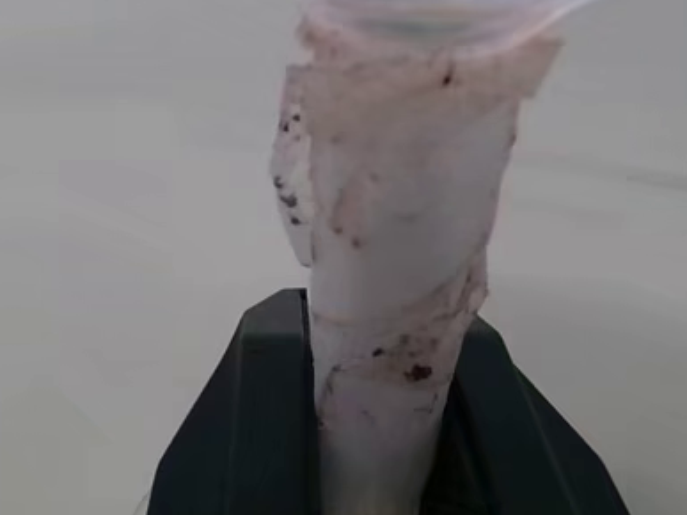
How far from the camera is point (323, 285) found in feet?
0.204

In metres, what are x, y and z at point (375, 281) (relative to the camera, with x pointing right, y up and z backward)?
(0.003, -0.002, -0.060)

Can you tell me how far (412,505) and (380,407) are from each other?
0.015 m

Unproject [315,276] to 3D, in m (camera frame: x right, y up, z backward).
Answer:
(-0.003, -0.002, -0.064)

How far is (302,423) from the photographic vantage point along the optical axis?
62mm

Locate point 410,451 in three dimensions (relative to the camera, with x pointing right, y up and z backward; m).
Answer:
(0.006, -0.019, -0.069)

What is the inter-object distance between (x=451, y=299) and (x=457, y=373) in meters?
0.011

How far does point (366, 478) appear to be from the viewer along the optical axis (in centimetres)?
7.1

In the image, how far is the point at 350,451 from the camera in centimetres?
6.9

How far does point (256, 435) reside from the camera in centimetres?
6.1

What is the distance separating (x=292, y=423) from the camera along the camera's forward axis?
0.203 feet

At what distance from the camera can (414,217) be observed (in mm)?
57

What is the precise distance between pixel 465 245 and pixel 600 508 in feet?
0.083

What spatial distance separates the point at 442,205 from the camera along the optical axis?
57mm

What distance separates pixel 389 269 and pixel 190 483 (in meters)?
0.024

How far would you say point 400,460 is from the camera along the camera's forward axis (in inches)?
2.75

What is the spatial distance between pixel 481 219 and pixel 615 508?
0.027 m
